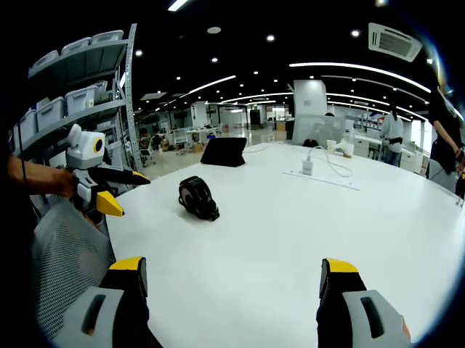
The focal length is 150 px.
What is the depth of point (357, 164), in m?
0.604
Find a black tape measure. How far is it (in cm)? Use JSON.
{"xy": [196, 199], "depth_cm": 32.1}
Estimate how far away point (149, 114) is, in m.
4.863
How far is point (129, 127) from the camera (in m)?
0.813
